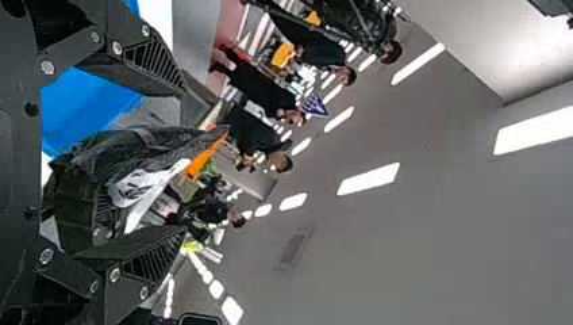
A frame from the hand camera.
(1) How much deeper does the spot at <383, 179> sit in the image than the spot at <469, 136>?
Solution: 0.8 m
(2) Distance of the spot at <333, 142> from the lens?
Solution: 5.5 m
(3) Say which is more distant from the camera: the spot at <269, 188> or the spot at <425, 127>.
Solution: The spot at <269, 188>
